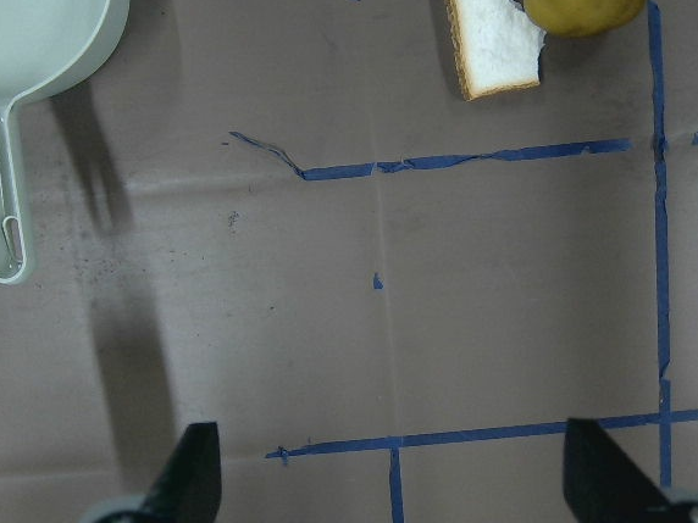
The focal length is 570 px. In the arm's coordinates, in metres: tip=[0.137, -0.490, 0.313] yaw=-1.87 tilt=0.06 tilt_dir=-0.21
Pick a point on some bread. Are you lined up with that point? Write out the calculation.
Bread: at (498, 44)
Where the gripper would land: (365, 277)
Error right in the picture ~ 0.105 m
Error up in the picture ~ 0.184 m
Picture right, in the arm's axes = (cos(yaw), sin(yaw)) = (cos(-1.87), sin(-1.87)) = (-0.295, -0.956)
Picture up, in the arm's axes = (-sin(yaw), cos(yaw)) = (0.956, -0.295)
Move = error right * picture right + error up * picture up = 0.105 * (-0.295, -0.956) + 0.184 * (0.956, -0.295) = (0.145, -0.155) m
Target = tip + move = (0.137, -0.490) + (0.145, -0.155) = (0.282, -0.645) m
Distance to move = sqrt(0.145**2 + (-0.155)**2) = 0.212 m
Lined up (within 0.02 m)? 0.212 >= 0.02, so no
